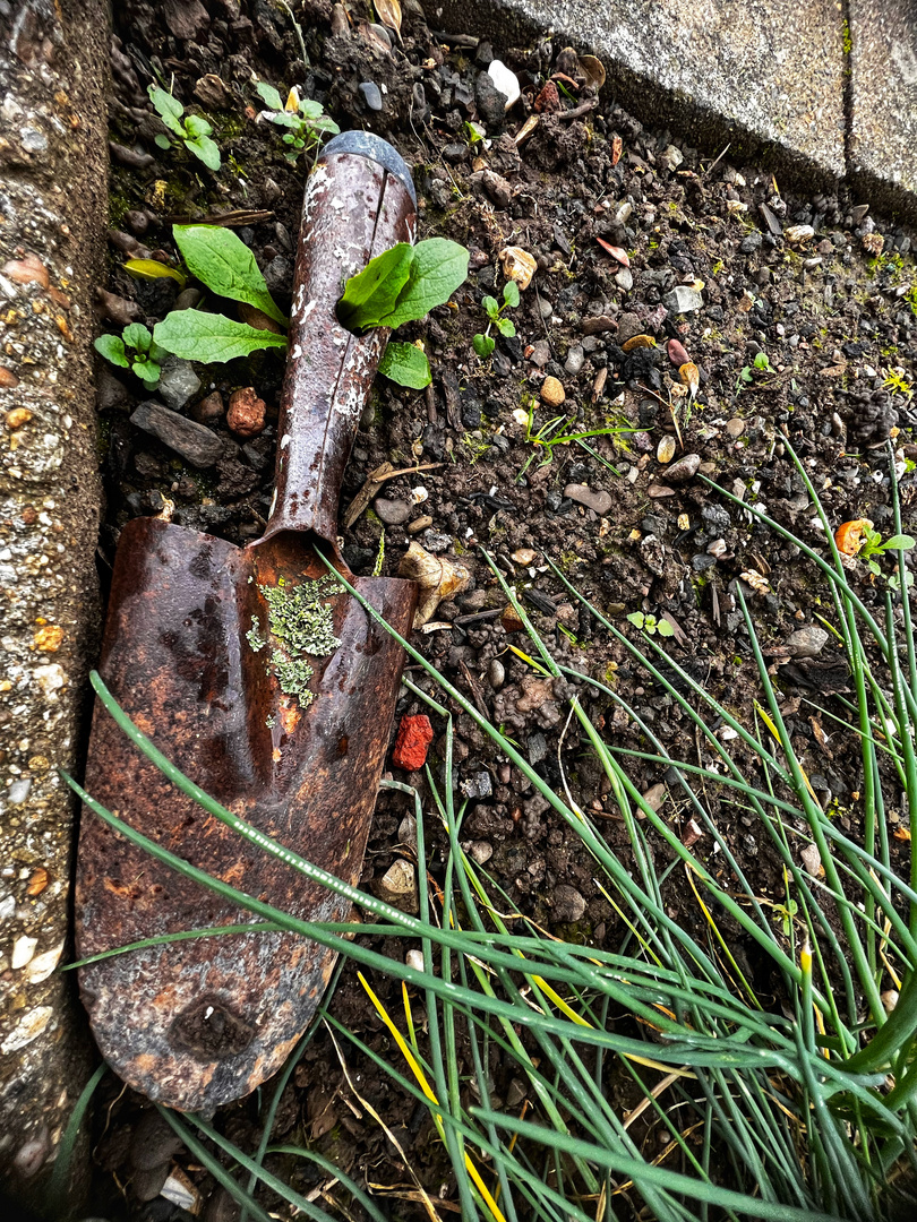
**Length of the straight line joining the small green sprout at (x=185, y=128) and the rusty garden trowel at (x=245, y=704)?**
0.177 m

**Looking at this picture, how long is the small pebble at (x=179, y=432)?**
0.029 m

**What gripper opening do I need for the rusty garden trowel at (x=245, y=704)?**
0.076 m

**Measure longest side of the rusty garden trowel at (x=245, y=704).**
0.264 m

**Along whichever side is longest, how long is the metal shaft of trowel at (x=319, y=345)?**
0.117 m

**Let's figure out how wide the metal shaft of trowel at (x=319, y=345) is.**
0.028 m

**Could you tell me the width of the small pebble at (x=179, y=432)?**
0.010 m

